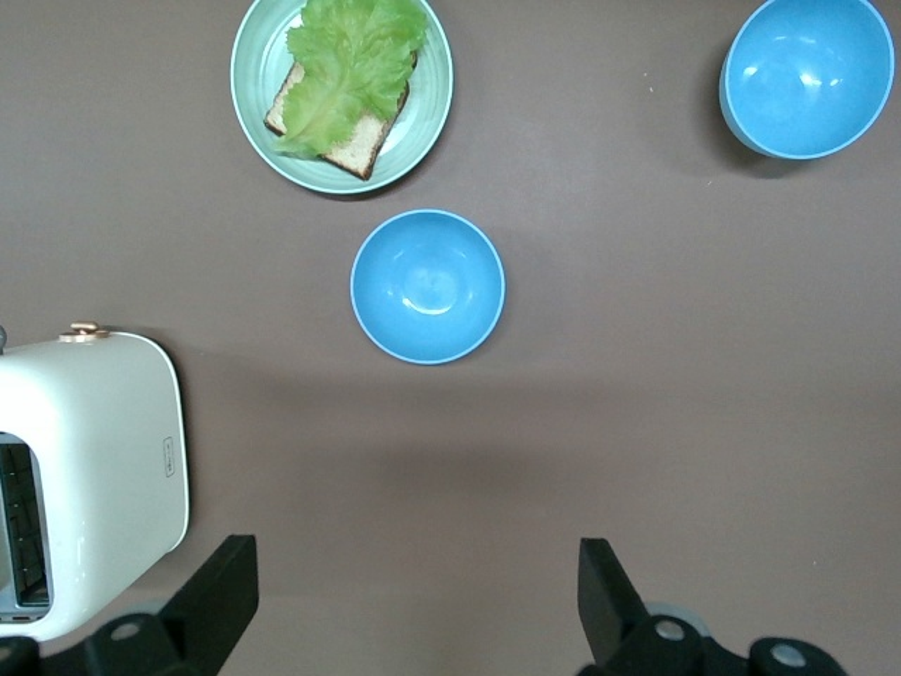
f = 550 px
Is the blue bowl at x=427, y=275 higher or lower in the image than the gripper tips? Higher.
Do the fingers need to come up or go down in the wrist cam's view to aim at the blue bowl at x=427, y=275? Up.
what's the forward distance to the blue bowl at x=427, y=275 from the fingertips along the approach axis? 14.2 inches.
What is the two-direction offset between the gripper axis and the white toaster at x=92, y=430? 10.7 inches left, 1.1 inches down.
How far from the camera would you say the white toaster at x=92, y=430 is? 16.5 inches.
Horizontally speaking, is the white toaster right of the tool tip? No.
